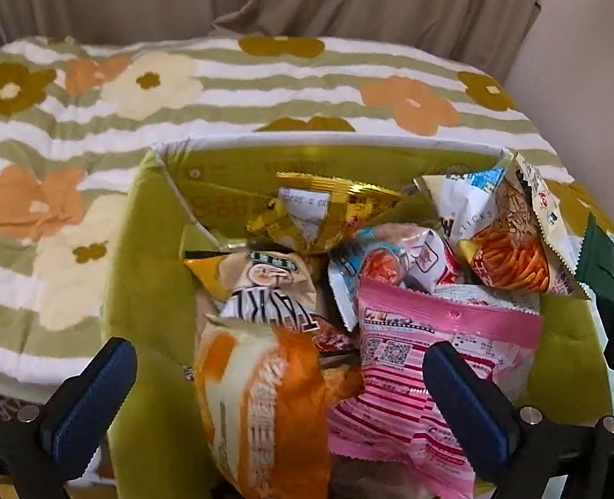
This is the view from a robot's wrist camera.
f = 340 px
Need depth of the spot at pixel (x=405, y=297) from the camera.
19.6 cm.
Need depth of the spot at pixel (x=117, y=448) from the camera.
11.3 cm.
Need depth of the spot at pixel (x=55, y=296) from the camera.
40.7 cm.
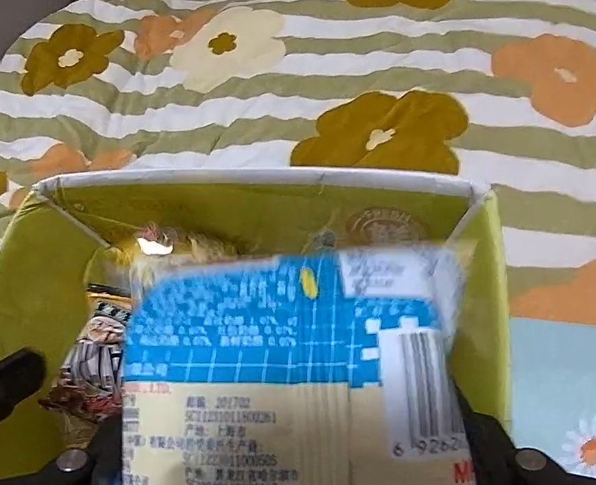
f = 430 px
Need depth of the spot at pixel (x=164, y=459) from the camera.
7.7 cm.
Need depth of the spot at pixel (x=377, y=453) from the camera.
7.7 cm.
Need depth of the spot at pixel (x=21, y=439) from the camera.
23.1 cm.
